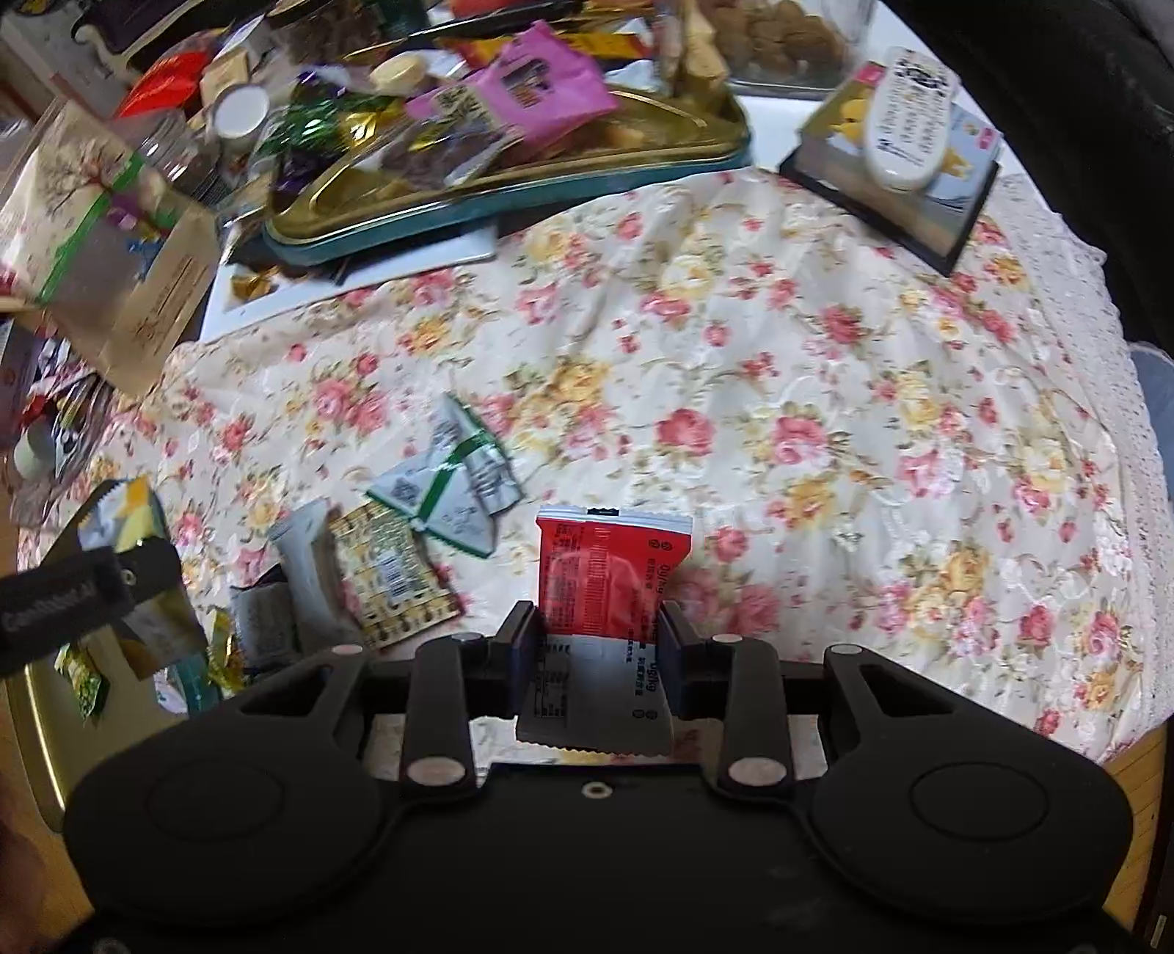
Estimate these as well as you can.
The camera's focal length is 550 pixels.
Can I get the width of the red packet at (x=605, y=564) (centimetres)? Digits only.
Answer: 3.3
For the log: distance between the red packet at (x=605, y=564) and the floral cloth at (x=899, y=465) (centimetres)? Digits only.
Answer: 17.5
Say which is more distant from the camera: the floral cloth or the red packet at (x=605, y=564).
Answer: floral cloth
